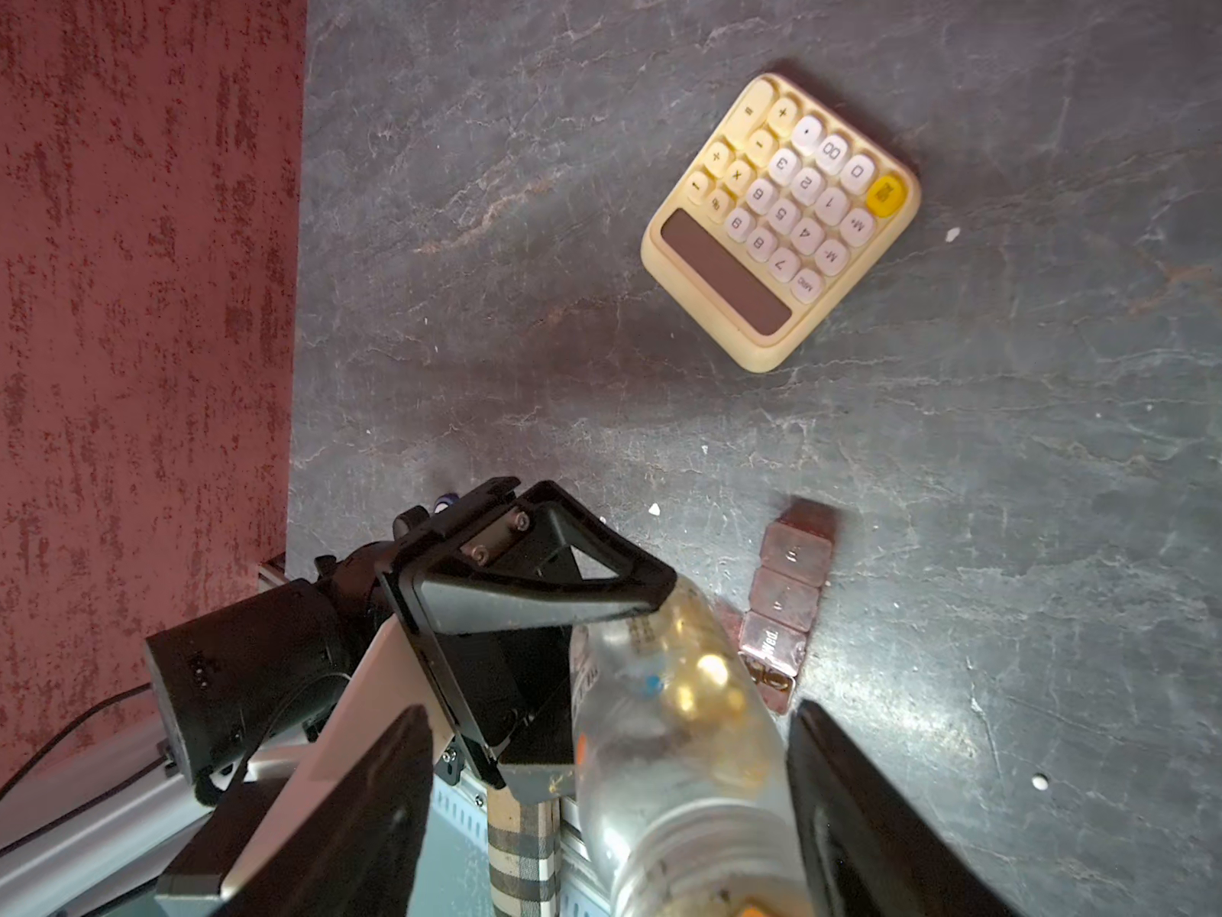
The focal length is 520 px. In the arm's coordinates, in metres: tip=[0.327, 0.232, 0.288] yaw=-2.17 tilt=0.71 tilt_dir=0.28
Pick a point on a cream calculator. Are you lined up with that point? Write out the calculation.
Cream calculator: pixel (790, 205)
Spot straight below the gripper: (688, 655)
Offset right in the image ≈ -0.023 m (measured parallel to the ground, though from here the point appears right of the landing spot)
Offset up in the image ≈ 0.174 m
Image right, in the arm's axes = (cos(yaw), sin(yaw)) = (cos(-2.17), sin(-2.17)) = (-0.564, -0.826)
Image up, in the arm's axes = (-sin(yaw), cos(yaw)) = (0.826, -0.564)
Move = offset right · image right + offset up · image up = -0.023 · (-0.564, -0.826) + 0.174 · (0.826, -0.564) = (0.157, -0.079) m
Goal = tip + move = (0.327, 0.232) + (0.157, -0.079) = (0.484, 0.153) m
Distance to move = √(0.157² + (-0.079)²) = 0.176 m
Lined up (within 0.02 m)? 0.176 ≥ 0.02, so no
